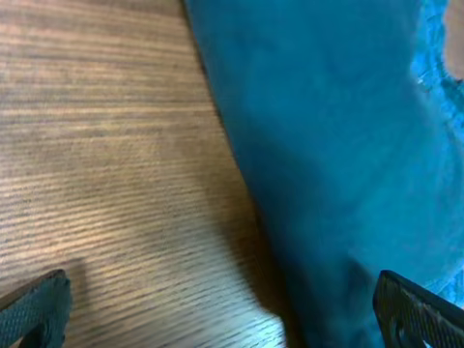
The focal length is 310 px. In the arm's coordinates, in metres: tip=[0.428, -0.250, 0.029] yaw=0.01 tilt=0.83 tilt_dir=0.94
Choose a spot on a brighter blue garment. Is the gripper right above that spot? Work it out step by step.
Brighter blue garment: at (380, 160)
Going straight down, the gripper lands at: (168, 271)
Error right in the picture ≈ 0.076 m
Error up in the picture ≈ 0.048 m
Picture right, in the arm's axes = (cos(yaw), sin(yaw)) = (cos(0.01), sin(0.01)) = (1.000, 0.010)
Picture up, in the arm's axes = (-sin(yaw), cos(yaw)) = (-0.010, 1.000)
Move = error right × picture right + error up × picture up = 0.076 × (1.000, 0.010) + 0.048 × (-0.010, 1.000) = (0.076, 0.049) m
Goal = tip + move = (0.428, -0.250) + (0.076, 0.049) = (0.504, -0.201) m
Distance to move = √(0.076² + 0.049²) = 0.090 m
Lined up (within 0.02 m)? 0.090 ≥ 0.02, so no
